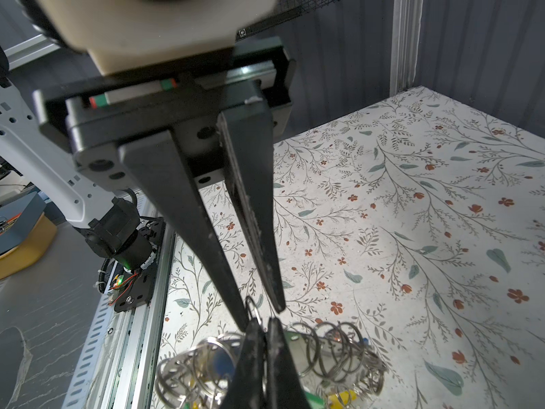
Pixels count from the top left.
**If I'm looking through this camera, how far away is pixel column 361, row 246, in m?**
That's 0.367 metres.

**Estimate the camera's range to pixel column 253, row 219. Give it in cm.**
I'd say 9.3 centimetres.

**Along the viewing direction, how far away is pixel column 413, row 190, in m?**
Roughly 0.410 metres from the viewpoint.

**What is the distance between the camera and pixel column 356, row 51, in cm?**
Estimated at 62.9 centimetres.

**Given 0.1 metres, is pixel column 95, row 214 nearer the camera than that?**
no

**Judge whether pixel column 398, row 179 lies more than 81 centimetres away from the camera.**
no

